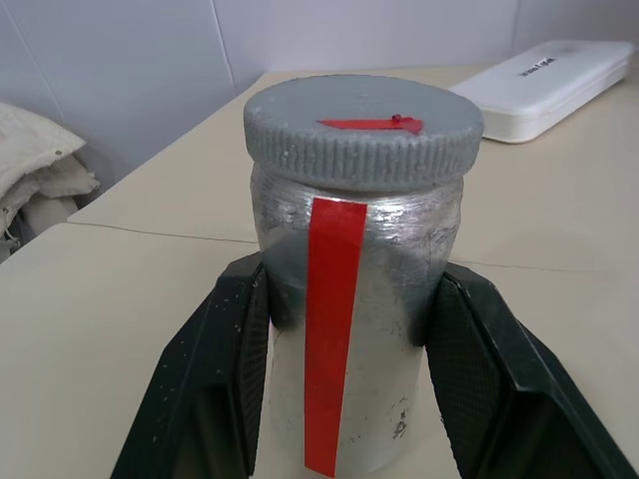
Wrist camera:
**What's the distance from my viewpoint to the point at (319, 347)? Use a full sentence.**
The picture puts the point at (319, 347) at a depth of 8.0 centimetres.

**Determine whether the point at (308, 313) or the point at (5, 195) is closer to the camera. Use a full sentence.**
Looking at the point at (308, 313) and the point at (5, 195), the camera sits closer to the point at (308, 313).

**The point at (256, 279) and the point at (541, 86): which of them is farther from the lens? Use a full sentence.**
In this photo, of the point at (256, 279) and the point at (541, 86), the more distant one is the point at (541, 86).

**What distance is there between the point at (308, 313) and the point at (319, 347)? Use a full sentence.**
The real-world distance between the point at (308, 313) and the point at (319, 347) is approximately 0.9 centimetres.

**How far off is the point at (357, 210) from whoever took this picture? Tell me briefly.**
The depth of the point at (357, 210) is 6.5 centimetres.

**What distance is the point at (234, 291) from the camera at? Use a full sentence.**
The point at (234, 291) lies at roughly 7.4 centimetres from the camera.

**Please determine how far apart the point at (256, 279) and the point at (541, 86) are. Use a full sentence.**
Between the point at (256, 279) and the point at (541, 86), the distance is 34.8 centimetres.

